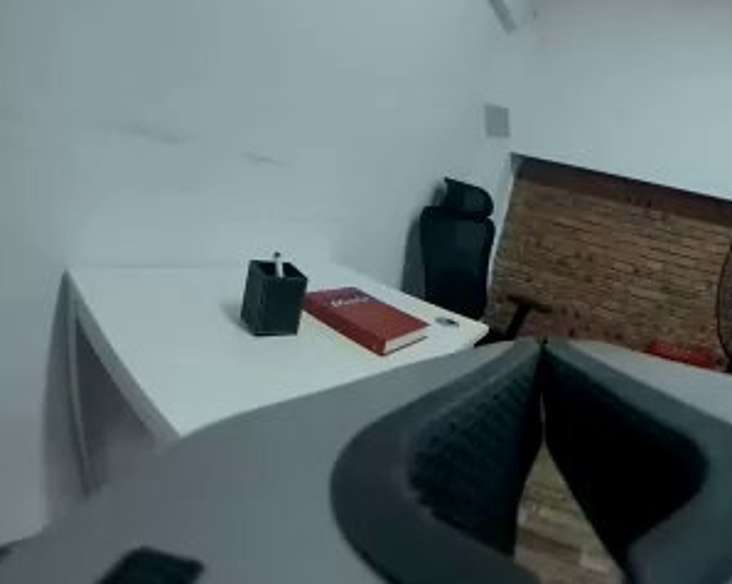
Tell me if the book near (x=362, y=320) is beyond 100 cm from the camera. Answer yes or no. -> No
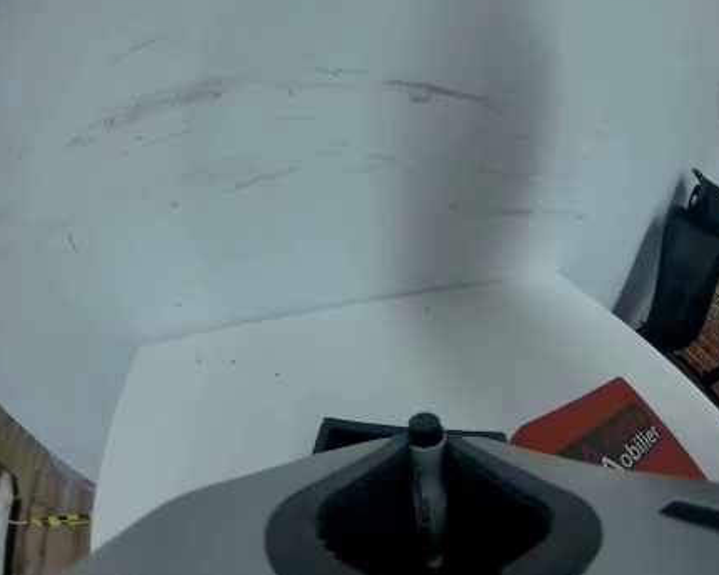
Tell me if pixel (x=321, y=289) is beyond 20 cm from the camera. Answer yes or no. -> Yes
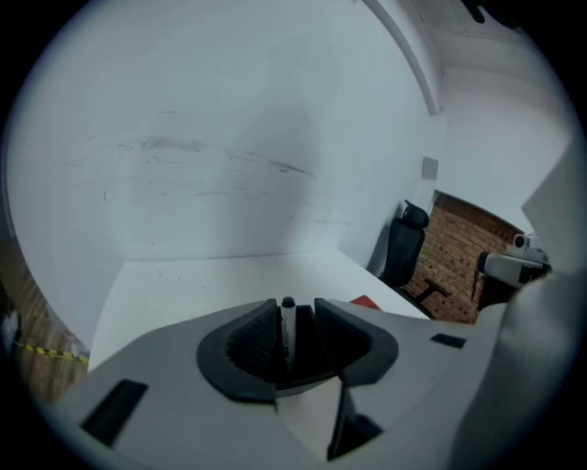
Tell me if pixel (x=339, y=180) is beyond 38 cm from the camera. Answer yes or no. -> Yes
